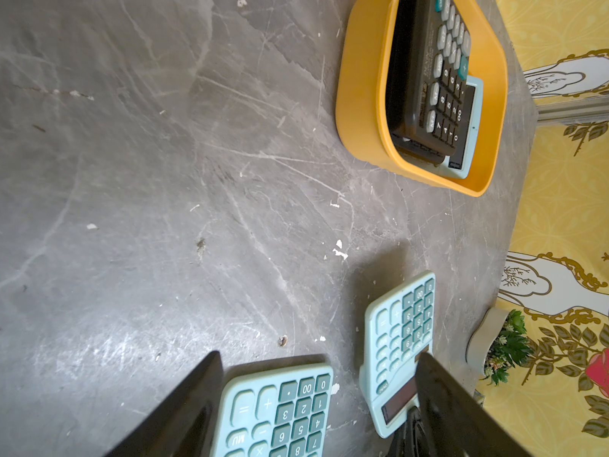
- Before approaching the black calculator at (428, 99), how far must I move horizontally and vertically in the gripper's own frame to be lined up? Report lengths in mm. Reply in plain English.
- To line the gripper up with the black calculator at (428, 99) in its own frame, it should move 95 mm to the right and 77 mm up.
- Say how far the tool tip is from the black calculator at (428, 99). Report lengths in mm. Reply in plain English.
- Right now, the black calculator at (428, 99) is 212 mm from the gripper tips.
